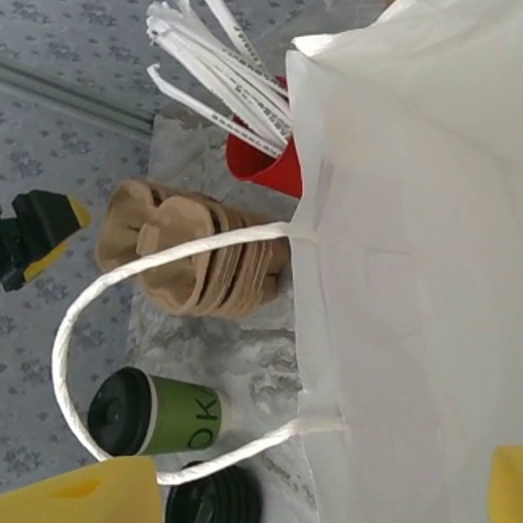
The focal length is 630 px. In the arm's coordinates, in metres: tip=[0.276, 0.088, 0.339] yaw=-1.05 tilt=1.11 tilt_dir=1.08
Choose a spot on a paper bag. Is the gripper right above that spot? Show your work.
Paper bag: pixel (522, 178)
Where the gripper would land: right of the picture
Offset right in the picture: about -0.067 m
Offset up in the picture: about 0.162 m
Picture right, in the arm's axes = (cos(yaw), sin(yaw)) = (cos(-1.05), sin(-1.05)) = (0.498, -0.867)
Picture up, in the arm's axes = (-sin(yaw), cos(yaw)) = (0.867, 0.498)
Move = offset right * picture right + offset up * picture up = -0.067 * (0.498, -0.867) + 0.162 * (0.867, 0.498) = (0.107, 0.139) m
New position = tip + move = (0.276, 0.088) + (0.107, 0.139) = (0.383, 0.227) m
Length of the move = sqrt(0.107^2 + 0.139^2) = 0.175 m
Lined up (within 0.02 m)? 0.175 >= 0.02, so no
